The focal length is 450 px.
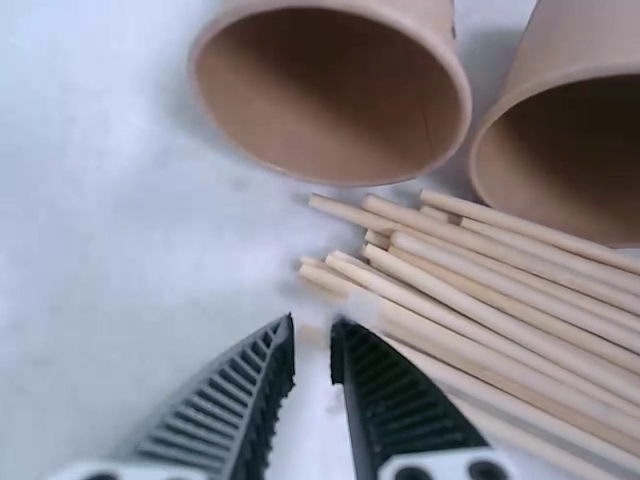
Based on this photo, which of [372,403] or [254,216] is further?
[254,216]

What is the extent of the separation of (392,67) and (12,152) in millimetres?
137

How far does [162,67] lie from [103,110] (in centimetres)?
2.6

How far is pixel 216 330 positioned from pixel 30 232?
71 mm

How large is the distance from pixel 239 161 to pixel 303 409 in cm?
8.5

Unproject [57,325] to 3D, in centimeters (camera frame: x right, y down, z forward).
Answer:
(-8.3, 2.7, 14.3)

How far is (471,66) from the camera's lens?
17.0 cm

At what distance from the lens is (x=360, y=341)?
0.119m

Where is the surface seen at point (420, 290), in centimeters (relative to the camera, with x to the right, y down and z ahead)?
(3.1, 1.5, 13.8)

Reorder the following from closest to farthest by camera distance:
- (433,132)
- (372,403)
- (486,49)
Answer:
(372,403) → (433,132) → (486,49)

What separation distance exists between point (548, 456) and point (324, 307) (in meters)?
0.079

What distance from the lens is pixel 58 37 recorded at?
0.169m

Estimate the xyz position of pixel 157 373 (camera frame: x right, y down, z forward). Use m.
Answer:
(-0.050, 0.041, 0.140)

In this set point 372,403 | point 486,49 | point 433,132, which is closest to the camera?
point 372,403

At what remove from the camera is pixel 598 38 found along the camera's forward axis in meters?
0.102

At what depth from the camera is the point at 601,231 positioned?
0.153 m

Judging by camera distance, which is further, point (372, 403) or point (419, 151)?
point (419, 151)

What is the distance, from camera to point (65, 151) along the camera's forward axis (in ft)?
0.518

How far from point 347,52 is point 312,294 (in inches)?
3.55

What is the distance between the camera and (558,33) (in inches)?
4.49

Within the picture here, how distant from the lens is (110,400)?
5.43 inches

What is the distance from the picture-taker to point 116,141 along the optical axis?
0.523ft
